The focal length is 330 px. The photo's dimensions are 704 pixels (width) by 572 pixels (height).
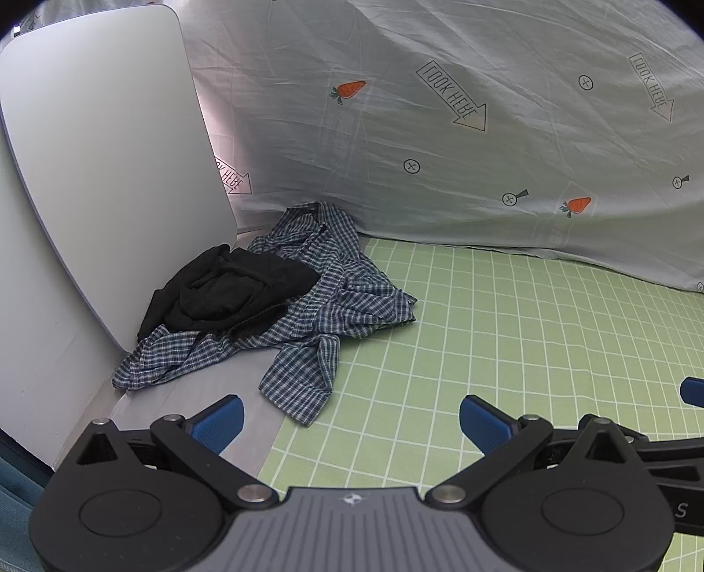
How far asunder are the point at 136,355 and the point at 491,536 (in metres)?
0.542

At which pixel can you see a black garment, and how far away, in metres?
[228, 291], 0.498 metres

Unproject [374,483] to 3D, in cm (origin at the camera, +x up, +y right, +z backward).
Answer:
(-17.5, 2.5, -32.0)

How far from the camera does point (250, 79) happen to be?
53.9 centimetres

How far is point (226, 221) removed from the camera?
688 millimetres

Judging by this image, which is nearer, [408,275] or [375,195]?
[408,275]

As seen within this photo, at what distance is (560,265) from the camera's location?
22.15 inches

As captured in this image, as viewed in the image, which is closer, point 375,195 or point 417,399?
point 417,399

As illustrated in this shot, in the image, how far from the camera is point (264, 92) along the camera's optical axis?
553 mm

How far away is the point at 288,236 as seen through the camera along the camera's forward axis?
655 mm

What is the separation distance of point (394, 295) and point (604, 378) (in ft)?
1.139

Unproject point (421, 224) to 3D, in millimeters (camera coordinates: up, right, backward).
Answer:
(194, 142, -638)

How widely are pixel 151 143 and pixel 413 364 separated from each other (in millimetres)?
570

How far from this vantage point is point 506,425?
0.308ft

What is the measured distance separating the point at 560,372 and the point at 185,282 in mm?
605

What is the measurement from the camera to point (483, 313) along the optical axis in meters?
0.486

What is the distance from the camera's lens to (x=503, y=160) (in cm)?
48.7

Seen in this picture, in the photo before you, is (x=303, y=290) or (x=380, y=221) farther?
(x=380, y=221)

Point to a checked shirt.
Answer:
[324,308]
